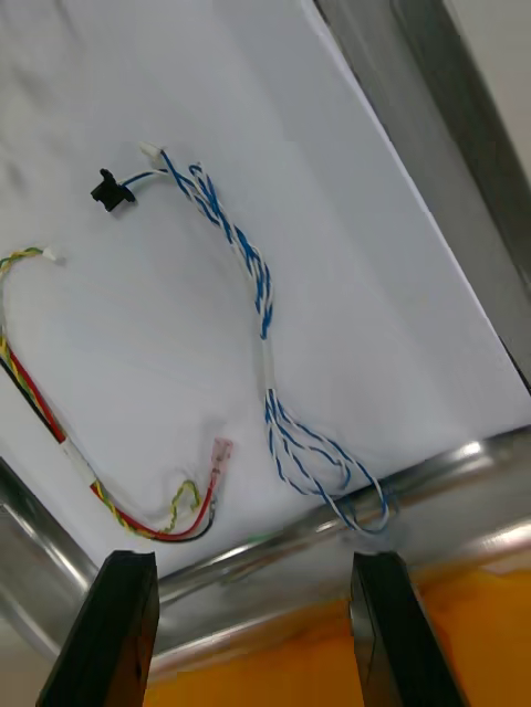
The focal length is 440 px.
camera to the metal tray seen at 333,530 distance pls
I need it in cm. 18.7
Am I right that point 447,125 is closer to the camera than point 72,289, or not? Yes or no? Yes.
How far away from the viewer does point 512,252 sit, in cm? 12.1
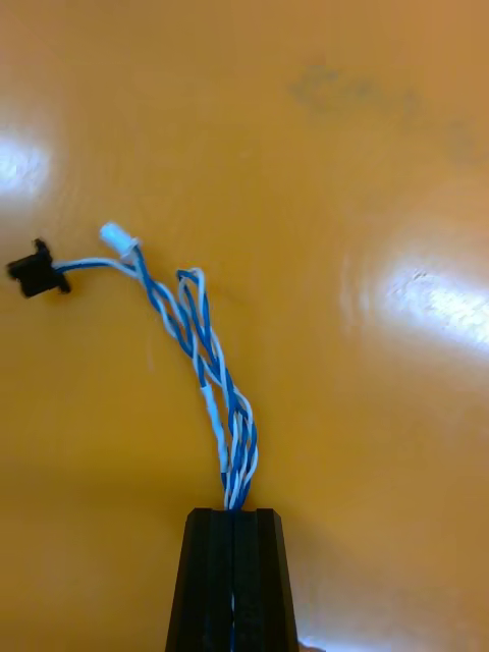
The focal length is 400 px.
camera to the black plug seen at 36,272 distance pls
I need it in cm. 9.6
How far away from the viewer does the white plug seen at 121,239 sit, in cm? 9.9
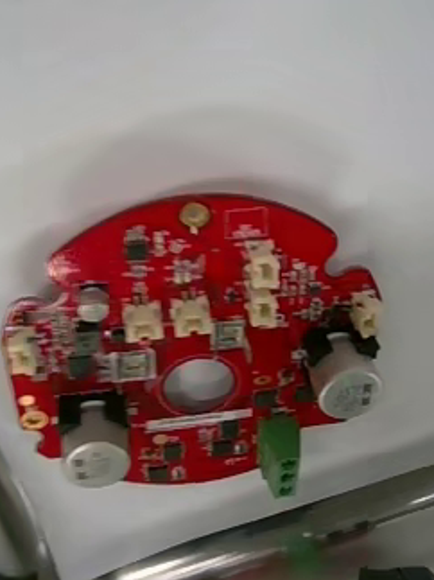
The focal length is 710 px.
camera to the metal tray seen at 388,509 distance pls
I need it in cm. 21.1
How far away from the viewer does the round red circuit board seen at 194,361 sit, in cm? 17.8
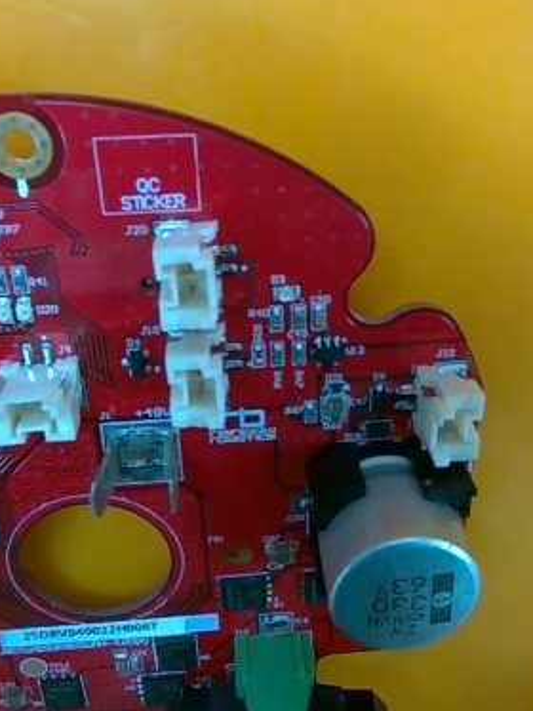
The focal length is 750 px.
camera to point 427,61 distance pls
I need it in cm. 8.0
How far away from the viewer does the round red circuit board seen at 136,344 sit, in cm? 8.4
